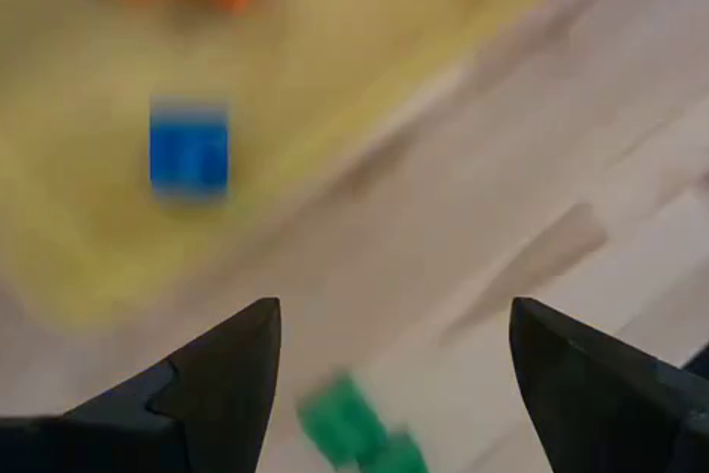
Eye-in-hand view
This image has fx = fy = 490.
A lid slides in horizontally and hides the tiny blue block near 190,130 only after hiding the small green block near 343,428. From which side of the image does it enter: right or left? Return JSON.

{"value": "right"}

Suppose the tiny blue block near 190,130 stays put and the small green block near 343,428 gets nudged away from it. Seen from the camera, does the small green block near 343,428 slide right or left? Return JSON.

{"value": "right"}

